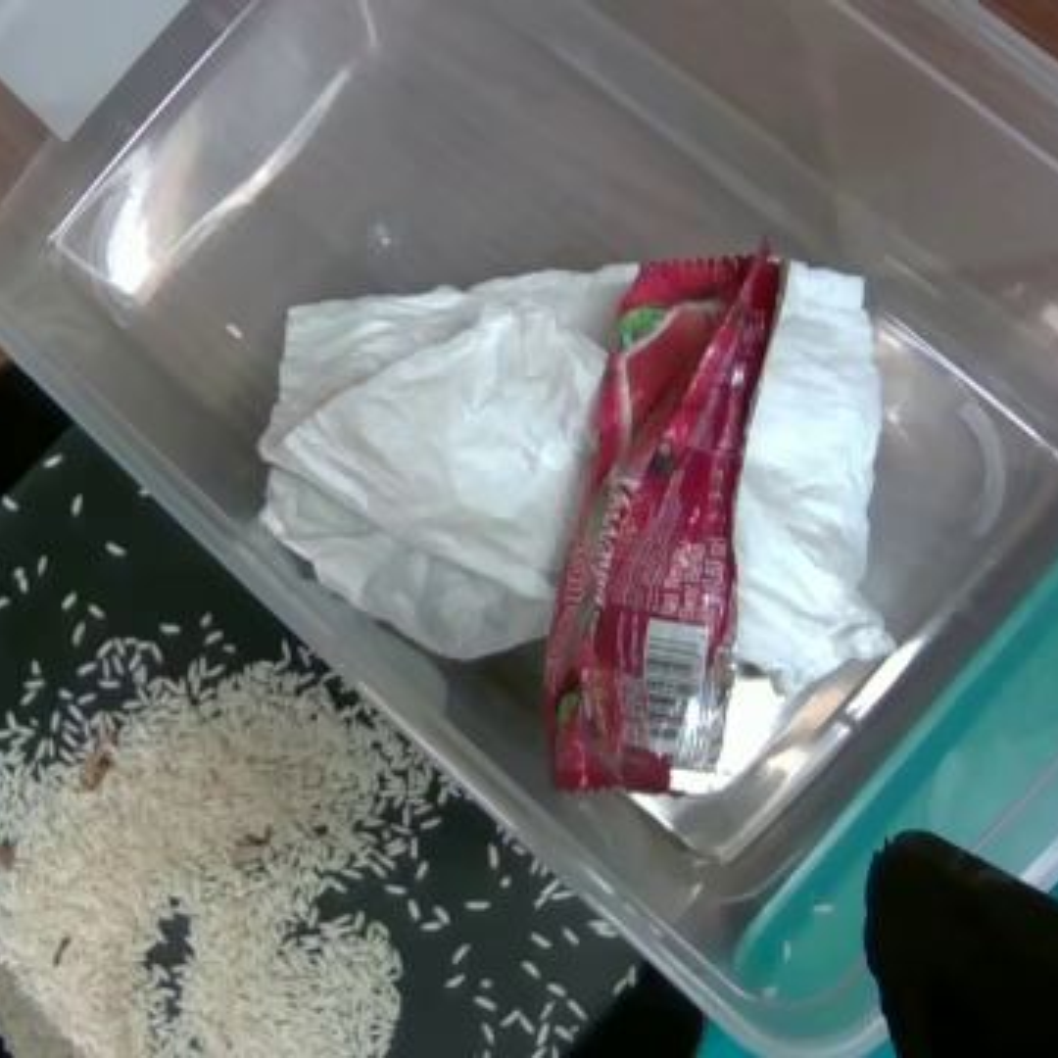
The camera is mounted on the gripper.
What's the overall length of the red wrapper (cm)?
12.7 centimetres.

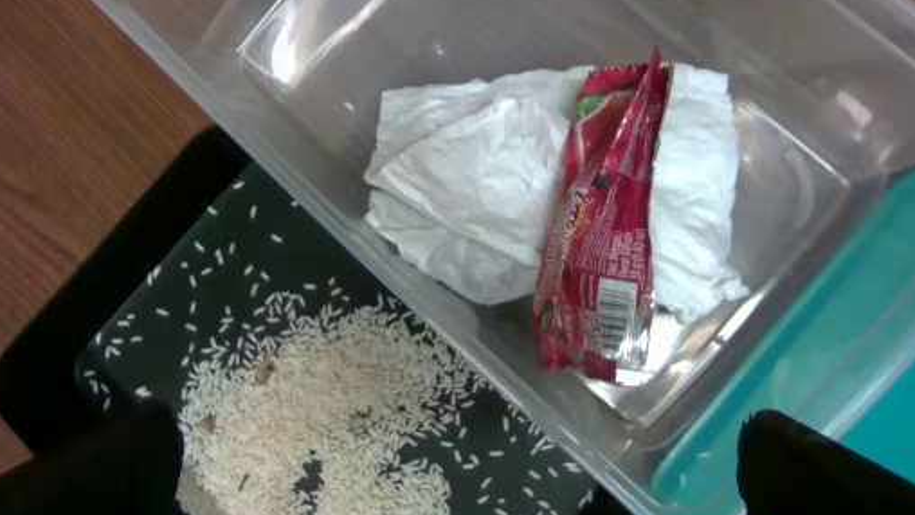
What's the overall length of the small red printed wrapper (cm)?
12.9 centimetres.

